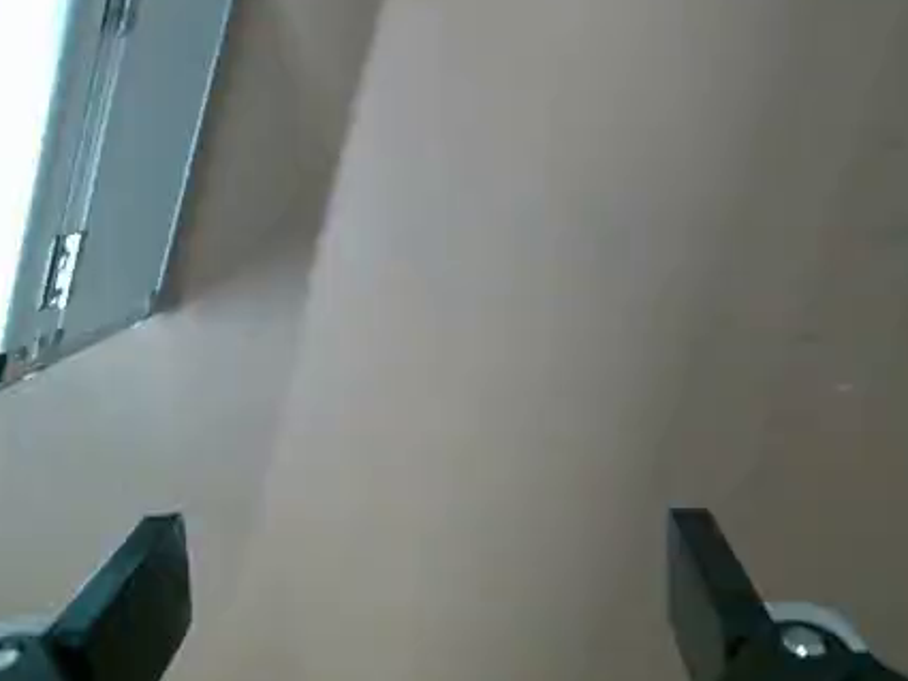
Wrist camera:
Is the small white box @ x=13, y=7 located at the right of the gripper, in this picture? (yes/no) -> no
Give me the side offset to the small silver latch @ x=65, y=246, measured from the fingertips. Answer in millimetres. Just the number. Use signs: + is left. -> 186
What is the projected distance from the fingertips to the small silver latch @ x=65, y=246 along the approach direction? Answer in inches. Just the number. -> 9.2
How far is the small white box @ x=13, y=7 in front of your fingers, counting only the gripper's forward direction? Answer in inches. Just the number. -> 7.7
